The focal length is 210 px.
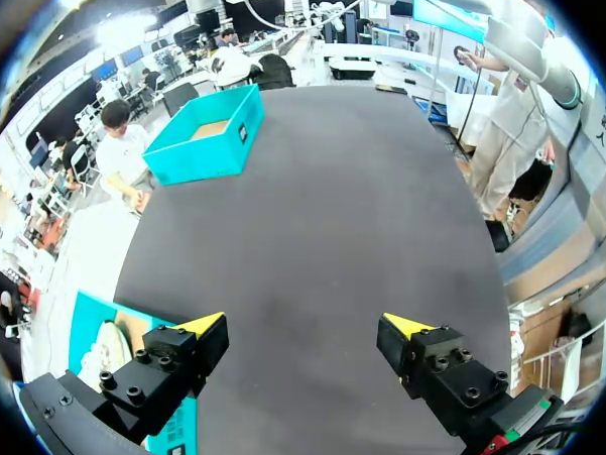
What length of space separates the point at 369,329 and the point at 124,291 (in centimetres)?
58.7

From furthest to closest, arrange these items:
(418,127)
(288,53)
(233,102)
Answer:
(288,53) → (233,102) → (418,127)

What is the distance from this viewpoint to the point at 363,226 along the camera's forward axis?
0.43m

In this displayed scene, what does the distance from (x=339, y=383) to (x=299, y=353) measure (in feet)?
0.28

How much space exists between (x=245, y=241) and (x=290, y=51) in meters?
3.62

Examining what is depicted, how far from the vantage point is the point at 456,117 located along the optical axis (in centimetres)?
153.6

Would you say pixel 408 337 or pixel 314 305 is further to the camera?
pixel 314 305

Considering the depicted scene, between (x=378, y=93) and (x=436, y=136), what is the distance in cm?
39.3

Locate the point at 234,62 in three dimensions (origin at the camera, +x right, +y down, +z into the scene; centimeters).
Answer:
(-18.4, -44.7, 42.4)

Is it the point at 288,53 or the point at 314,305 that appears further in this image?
the point at 288,53

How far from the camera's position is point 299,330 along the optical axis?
33.0 centimetres

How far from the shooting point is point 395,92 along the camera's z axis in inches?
32.26

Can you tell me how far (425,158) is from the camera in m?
0.53

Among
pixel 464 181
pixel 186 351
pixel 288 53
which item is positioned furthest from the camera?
pixel 288 53

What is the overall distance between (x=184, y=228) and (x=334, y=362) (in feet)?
1.48

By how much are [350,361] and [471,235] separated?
38.7cm

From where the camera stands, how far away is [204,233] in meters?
0.46

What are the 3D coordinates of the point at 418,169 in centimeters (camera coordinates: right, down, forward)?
(31.5, -16.0, 50.7)

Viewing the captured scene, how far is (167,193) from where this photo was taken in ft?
1.85

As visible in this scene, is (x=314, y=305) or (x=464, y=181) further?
(x=464, y=181)

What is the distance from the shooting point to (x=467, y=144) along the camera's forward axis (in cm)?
147.7

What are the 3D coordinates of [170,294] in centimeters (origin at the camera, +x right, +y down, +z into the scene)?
(-28.8, 14.2, 38.4)

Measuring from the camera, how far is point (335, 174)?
52.0 cm
